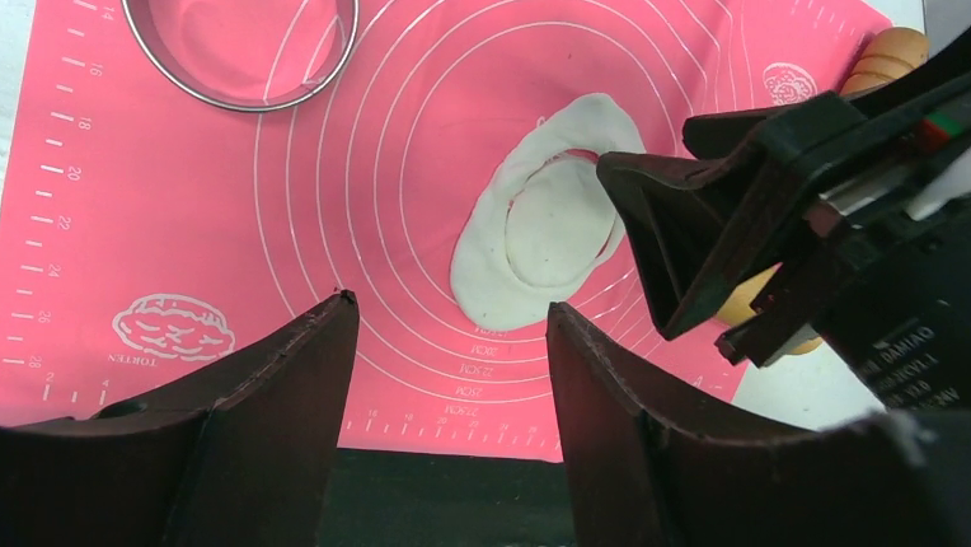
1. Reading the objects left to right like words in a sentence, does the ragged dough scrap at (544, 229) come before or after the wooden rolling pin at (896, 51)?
before
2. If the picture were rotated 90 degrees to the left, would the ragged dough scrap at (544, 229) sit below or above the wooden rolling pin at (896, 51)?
below
